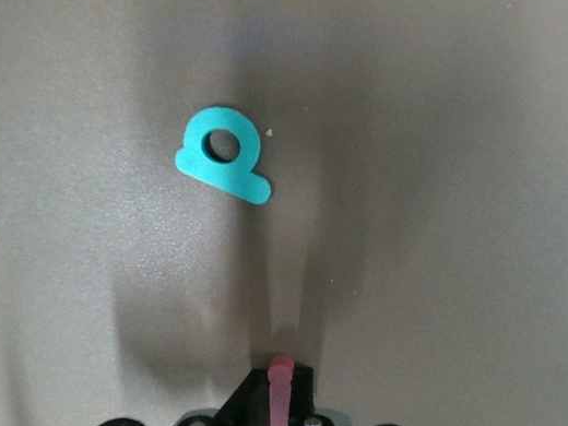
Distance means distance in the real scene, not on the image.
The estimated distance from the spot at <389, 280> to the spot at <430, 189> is 1.4 in.
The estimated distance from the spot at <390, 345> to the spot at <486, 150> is 3.1 in.
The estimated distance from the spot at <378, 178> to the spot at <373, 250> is 1.0 in.
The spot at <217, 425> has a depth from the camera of 4.5 in.
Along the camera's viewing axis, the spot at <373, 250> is 5.9 in out.
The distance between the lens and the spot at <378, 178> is 5.7 in.
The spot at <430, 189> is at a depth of 5.8 in.
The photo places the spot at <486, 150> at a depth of 5.8 in.
